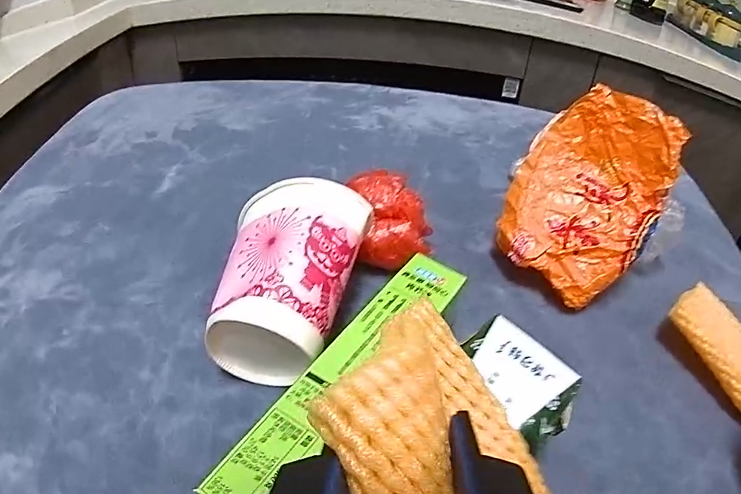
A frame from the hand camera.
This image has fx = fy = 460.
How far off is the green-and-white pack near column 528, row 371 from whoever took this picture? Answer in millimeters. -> 171 mm
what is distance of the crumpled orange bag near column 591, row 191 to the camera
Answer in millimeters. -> 257 mm
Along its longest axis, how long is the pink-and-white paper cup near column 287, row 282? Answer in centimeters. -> 10.3 cm
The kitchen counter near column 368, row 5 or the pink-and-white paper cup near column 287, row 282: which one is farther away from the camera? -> The kitchen counter
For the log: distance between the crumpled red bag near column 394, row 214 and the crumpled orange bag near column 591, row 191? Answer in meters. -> 0.122 m
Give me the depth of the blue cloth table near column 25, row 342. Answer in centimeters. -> 20.3 cm
